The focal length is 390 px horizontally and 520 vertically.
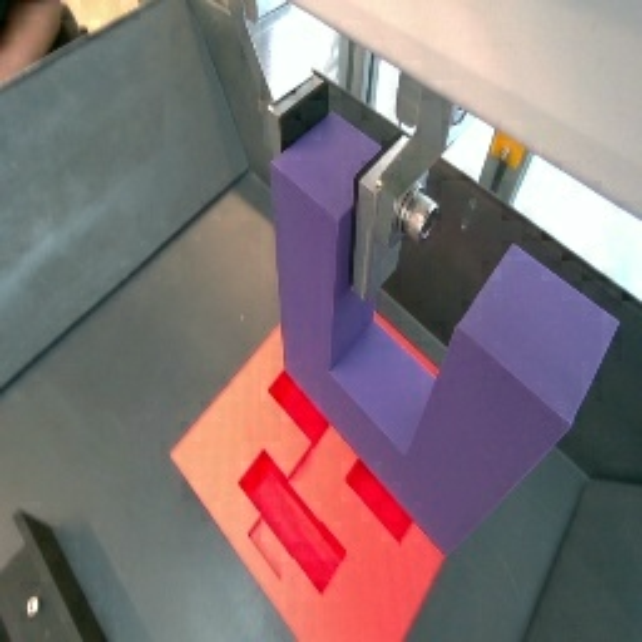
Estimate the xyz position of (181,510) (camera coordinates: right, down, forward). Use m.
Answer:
(-0.136, 0.147, 0.401)

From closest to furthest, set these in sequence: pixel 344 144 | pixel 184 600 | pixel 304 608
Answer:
pixel 344 144, pixel 304 608, pixel 184 600

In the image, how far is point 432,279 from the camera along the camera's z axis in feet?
1.51

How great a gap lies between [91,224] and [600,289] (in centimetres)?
55.7

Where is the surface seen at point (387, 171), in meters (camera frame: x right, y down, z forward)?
(0.022, -0.033, 0.115)

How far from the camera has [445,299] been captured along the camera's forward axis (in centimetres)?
45.9

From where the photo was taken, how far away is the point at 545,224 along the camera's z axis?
16.37 inches

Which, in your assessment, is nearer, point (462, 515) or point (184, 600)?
point (462, 515)

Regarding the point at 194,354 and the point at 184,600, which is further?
the point at 194,354

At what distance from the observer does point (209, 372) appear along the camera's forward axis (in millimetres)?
466

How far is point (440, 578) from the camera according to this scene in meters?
0.37

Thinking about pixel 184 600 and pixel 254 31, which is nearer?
pixel 254 31

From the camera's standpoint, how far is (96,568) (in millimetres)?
378

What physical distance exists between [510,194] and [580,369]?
37.4 centimetres

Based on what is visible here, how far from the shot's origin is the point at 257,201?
581 mm

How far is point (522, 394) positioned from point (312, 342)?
0.09m

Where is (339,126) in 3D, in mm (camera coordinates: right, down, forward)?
(9, -52, 140)

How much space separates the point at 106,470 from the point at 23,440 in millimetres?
104

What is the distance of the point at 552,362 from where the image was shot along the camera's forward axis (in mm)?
98

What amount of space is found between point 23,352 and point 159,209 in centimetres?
21.1

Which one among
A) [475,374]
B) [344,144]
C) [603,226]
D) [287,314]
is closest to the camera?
[475,374]

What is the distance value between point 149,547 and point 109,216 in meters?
0.32

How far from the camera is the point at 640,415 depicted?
1.160 ft
